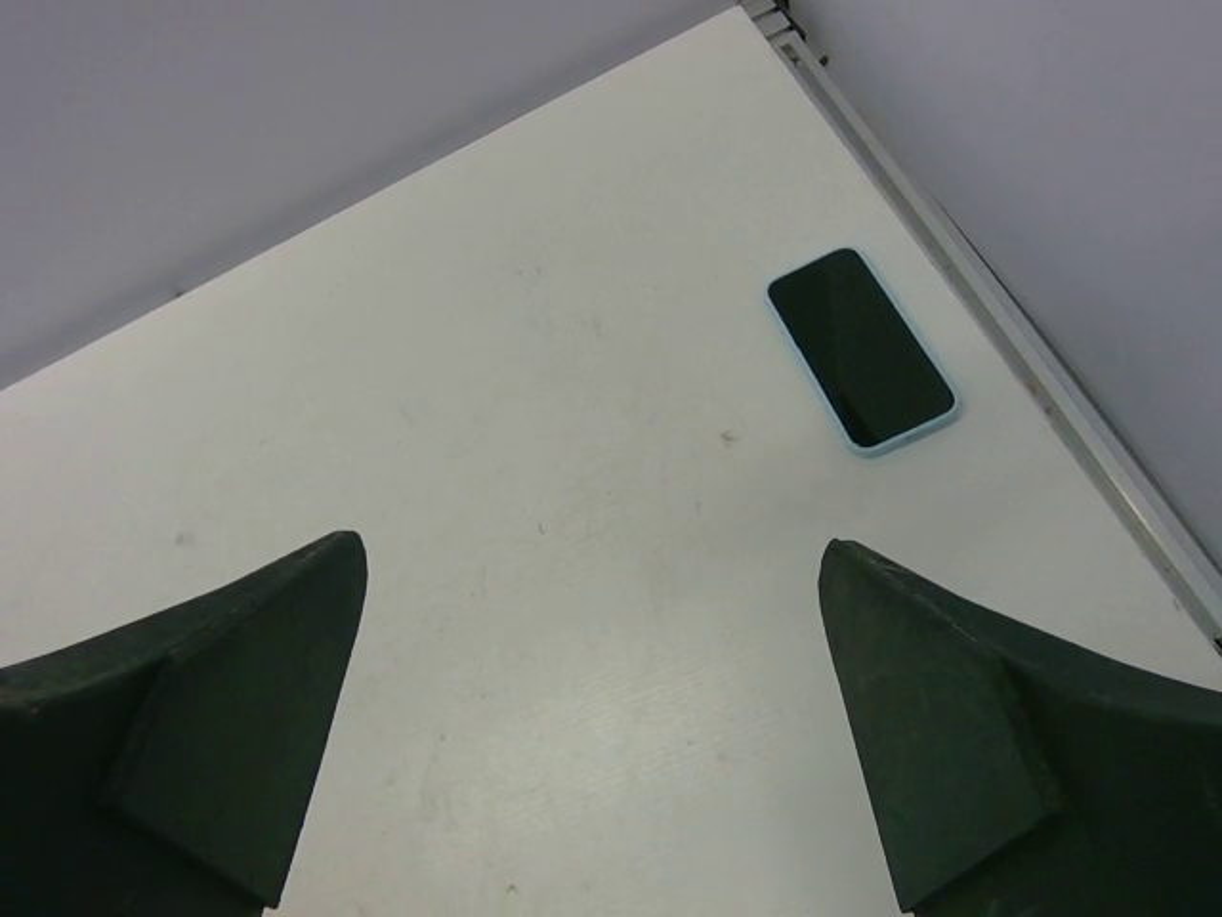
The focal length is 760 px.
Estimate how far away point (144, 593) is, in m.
0.602
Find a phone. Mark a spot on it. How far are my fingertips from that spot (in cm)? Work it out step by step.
Where the fingertips would meet: at (592, 550), depth ~ 14.9 cm
Phone: at (888, 396), depth ~ 48.5 cm
Ahead = object depth - fingertip depth = 48.5 - 14.9 = 33.6 cm
Right of the fingertips ~ 18.5 cm
Down from the fingertips ~ -5.7 cm
Distance = sqrt(ahead**2 + right**2 + down**2) = sqrt(33.6**2 + 18.5**2 + (-5.7)**2) = 38.8 cm
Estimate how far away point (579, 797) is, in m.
0.456
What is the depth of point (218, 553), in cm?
59.6
